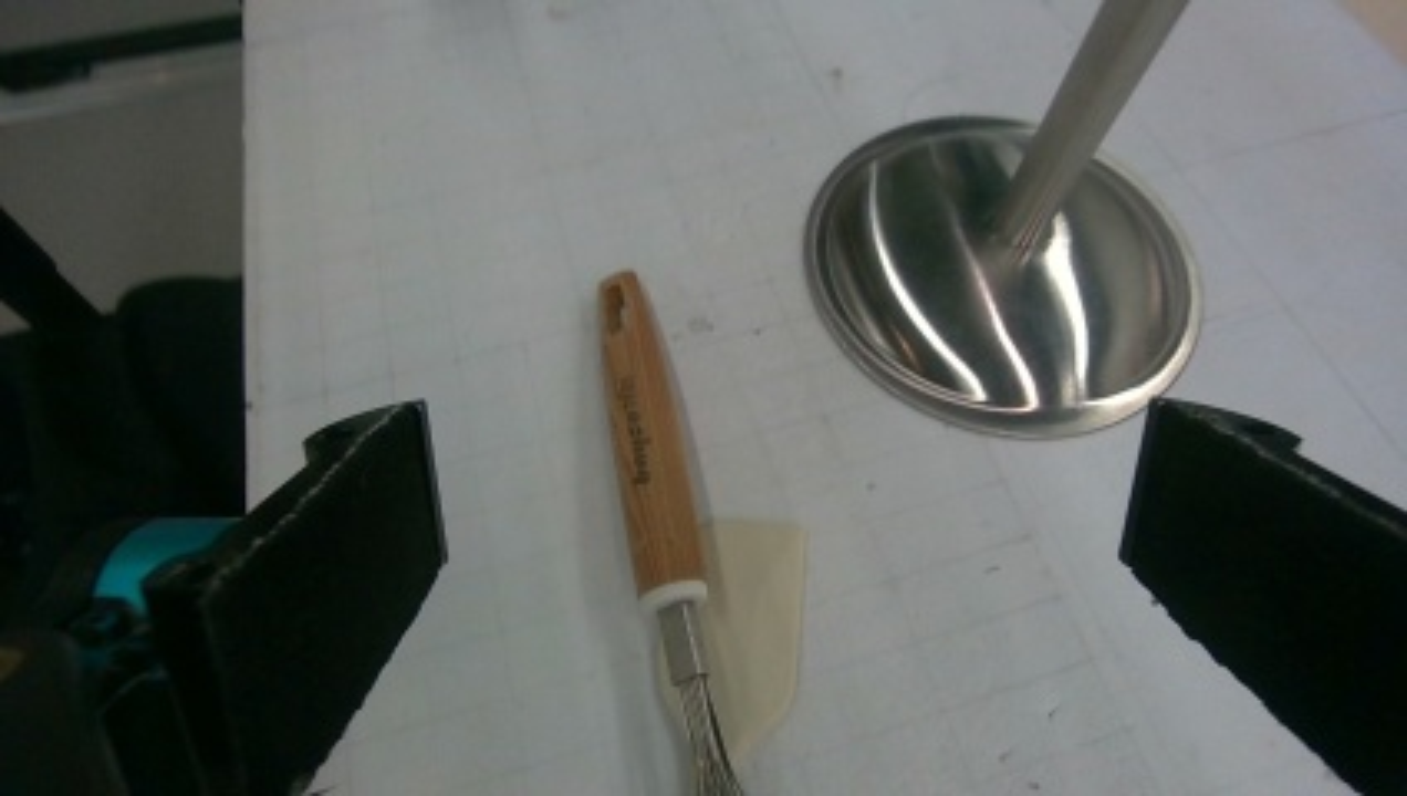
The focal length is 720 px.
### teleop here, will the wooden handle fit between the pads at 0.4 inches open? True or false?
False

